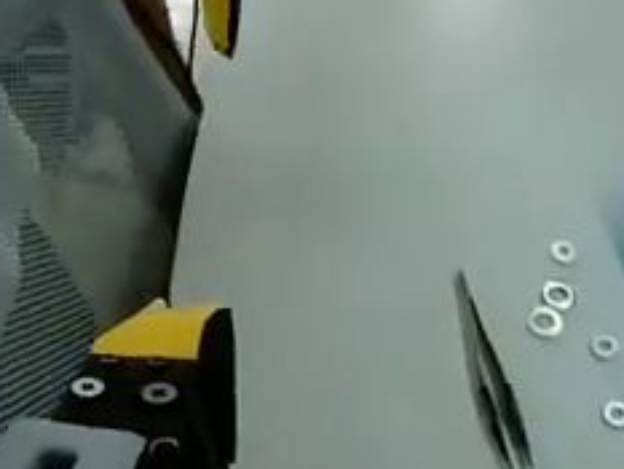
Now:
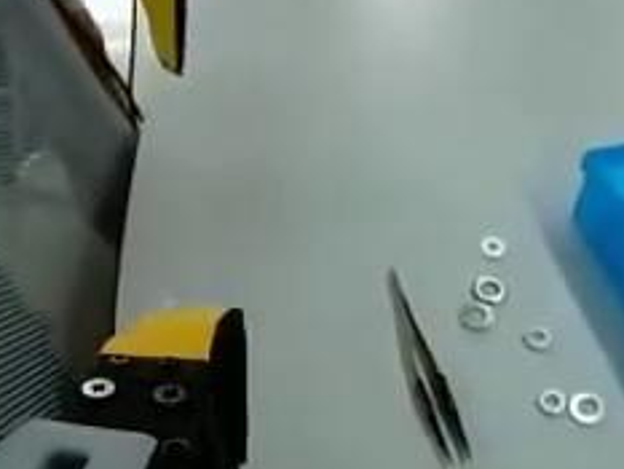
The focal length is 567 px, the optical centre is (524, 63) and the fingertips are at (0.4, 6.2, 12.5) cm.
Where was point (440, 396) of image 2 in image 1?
[504, 403]
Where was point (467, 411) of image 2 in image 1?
[531, 419]
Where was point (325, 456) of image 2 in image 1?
[382, 460]
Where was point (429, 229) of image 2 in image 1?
[496, 230]
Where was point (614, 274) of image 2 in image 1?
out of view
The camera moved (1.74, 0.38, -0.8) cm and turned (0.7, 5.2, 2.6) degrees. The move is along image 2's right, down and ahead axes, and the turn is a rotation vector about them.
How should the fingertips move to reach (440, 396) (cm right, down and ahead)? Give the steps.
Match in image 1: (504, 403)
Lens distortion: too large to triangulate
Estimated depth: about 24.9 cm
Right of the camera: about -4.2 cm
Down from the camera: about 16.8 cm
From the fingertips = (right, down, depth) - fingertips = (-4.2, 16.8, 24.9) - (0.4, 6.2, 12.5) = (-4.6, 10.6, 12.4) cm
Is that point where the fingertips would close? no
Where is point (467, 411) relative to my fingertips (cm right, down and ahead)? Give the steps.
Match in image 1: (531, 419)
Lens distortion: too large to triangulate
Estimated depth: about 24.4 cm
Right of the camera: about -2.8 cm
Down from the camera: about 17.4 cm
From the fingertips = (right, down, depth) - fingertips = (-2.8, 17.4, 24.4) - (0.4, 6.2, 12.5) = (-3.2, 11.2, 11.9) cm
Is that point where the fingertips would close? no
